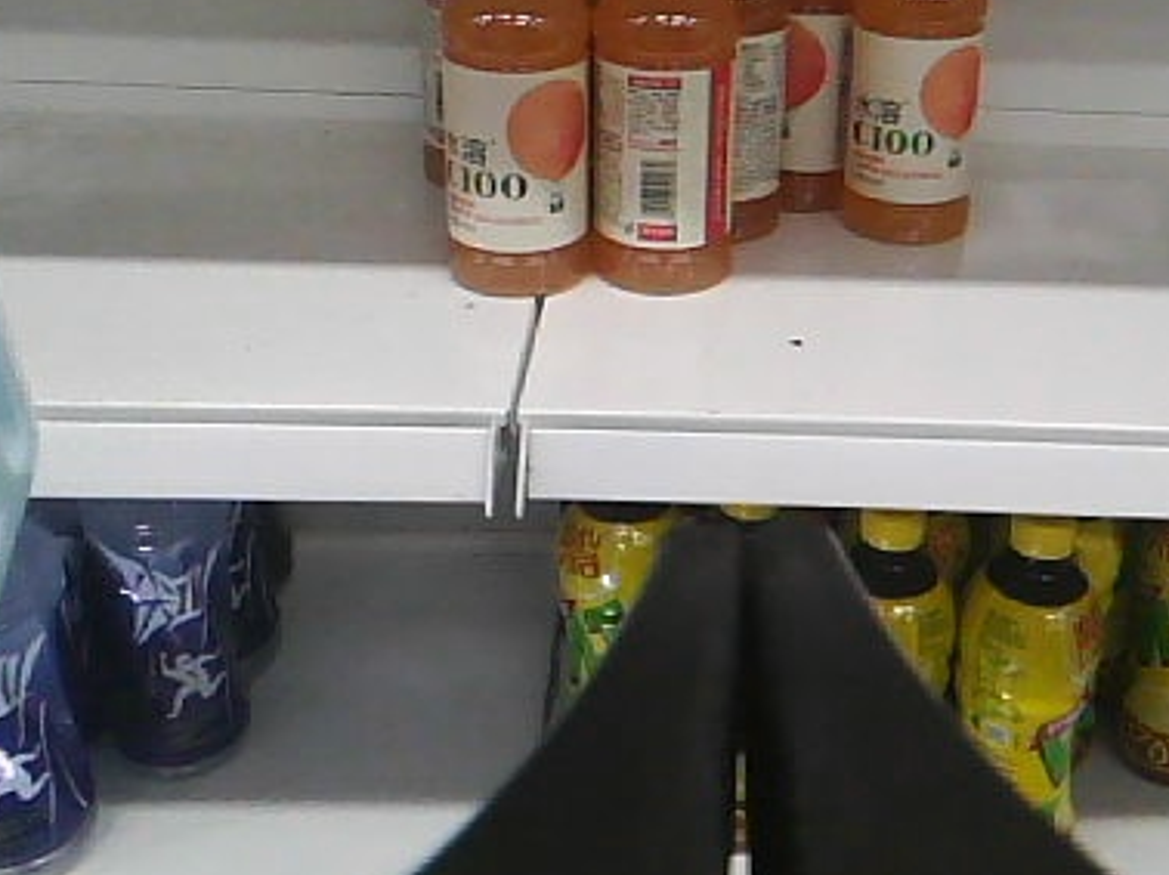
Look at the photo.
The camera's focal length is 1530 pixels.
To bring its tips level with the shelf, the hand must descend twenty-three centimetres.
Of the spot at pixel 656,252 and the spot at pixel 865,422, the spot at pixel 656,252 is higher.
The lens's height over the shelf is thirty-one centimetres.
